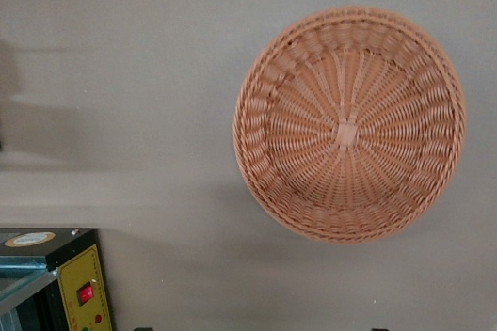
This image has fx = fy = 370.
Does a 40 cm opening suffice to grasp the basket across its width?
yes

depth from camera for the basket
50.0 cm

